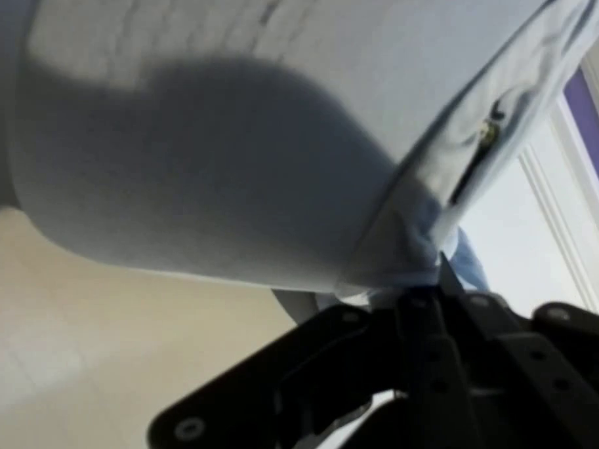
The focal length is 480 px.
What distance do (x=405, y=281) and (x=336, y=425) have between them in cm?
4.1

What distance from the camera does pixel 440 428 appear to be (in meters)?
0.074

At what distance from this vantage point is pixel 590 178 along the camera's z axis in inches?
24.01

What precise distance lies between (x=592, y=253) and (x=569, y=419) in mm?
607

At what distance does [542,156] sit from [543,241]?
0.109 metres

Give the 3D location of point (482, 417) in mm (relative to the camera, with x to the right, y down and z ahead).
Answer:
(34, 36, 87)

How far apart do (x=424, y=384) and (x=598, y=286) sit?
1.963 feet

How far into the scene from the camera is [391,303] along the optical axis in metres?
0.131

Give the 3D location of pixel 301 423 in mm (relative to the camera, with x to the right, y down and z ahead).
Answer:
(1, 43, 104)

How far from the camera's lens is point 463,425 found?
74 mm

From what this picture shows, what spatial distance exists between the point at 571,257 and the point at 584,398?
527mm

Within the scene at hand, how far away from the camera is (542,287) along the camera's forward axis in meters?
0.472

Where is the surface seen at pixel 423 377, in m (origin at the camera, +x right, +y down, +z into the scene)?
(0.023, 0.029, 0.090)

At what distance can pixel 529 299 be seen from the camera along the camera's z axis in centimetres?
45.1

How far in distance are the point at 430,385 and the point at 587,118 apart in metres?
0.993

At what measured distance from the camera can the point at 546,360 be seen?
0.303ft

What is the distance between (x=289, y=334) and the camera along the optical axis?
4.45 inches

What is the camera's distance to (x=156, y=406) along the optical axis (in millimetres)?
169
